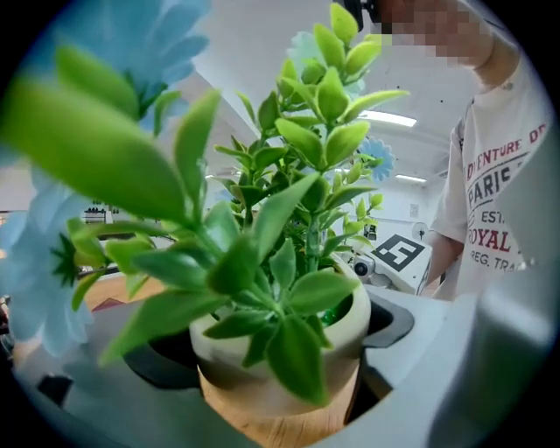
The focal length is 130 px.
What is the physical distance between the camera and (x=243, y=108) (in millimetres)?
1143

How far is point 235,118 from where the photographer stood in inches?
45.08
